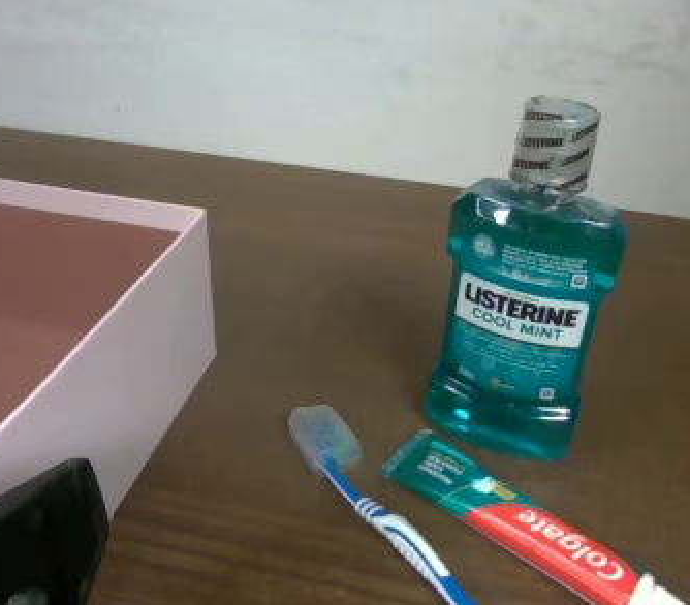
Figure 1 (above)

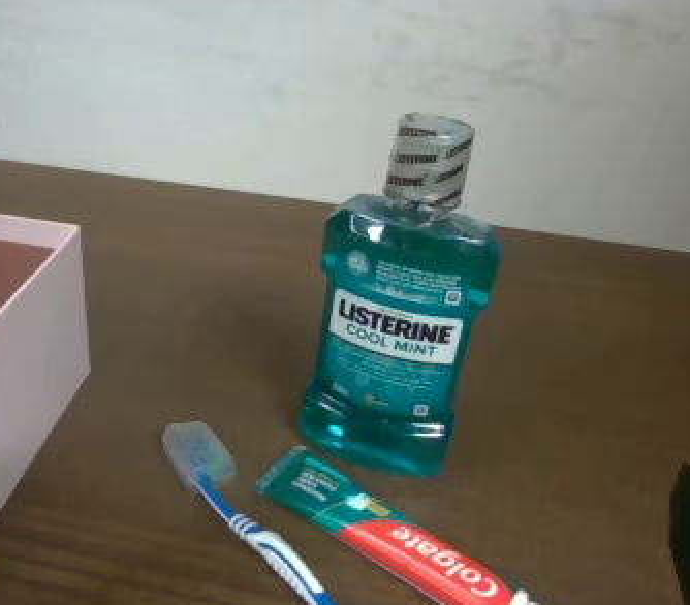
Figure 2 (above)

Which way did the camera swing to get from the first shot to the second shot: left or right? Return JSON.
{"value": "right"}
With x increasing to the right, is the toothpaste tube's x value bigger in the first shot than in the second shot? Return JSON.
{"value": "yes"}
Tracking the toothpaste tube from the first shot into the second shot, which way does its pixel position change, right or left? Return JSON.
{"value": "left"}
